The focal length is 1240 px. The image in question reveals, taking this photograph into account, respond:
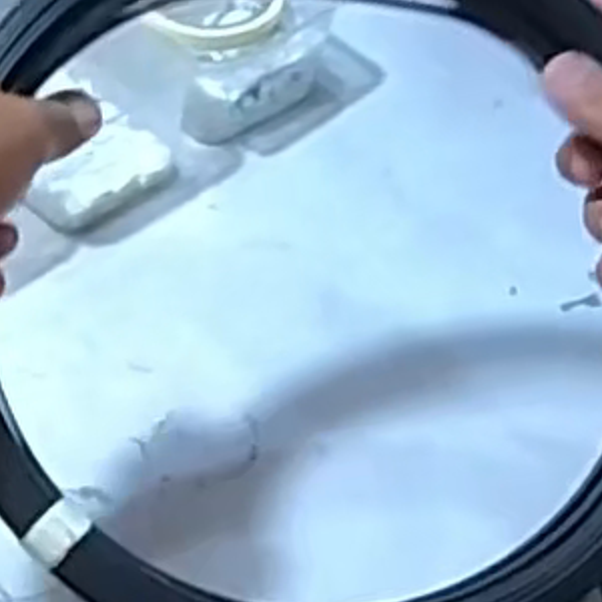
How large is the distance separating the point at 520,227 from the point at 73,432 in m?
0.284

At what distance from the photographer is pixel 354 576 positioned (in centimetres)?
55.1

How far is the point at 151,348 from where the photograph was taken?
0.659 m

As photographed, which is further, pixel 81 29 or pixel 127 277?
pixel 127 277

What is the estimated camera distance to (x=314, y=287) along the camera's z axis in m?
0.691

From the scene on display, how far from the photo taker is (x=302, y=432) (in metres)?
0.613

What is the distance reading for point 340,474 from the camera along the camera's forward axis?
596 millimetres

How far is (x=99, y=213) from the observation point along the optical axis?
0.728 m

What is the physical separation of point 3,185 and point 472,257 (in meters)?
0.377

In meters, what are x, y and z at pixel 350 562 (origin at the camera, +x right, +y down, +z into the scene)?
(0.022, 0.118, 0.557)

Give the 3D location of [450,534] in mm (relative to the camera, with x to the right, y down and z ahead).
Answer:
(68, 106, 568)

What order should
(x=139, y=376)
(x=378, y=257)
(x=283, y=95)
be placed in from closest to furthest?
1. (x=139, y=376)
2. (x=378, y=257)
3. (x=283, y=95)

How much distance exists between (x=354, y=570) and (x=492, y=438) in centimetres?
10.3

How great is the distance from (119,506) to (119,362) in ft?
0.337

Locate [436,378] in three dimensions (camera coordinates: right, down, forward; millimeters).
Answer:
(68, 40, 641)

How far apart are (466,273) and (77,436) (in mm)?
235

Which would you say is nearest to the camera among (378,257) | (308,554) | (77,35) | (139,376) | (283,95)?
(77,35)

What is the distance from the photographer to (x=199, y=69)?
2.439 ft

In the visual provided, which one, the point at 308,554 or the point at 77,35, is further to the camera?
the point at 308,554

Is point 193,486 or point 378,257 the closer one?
point 193,486

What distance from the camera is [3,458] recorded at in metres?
0.397

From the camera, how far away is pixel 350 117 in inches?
32.04

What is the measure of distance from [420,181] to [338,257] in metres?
0.092
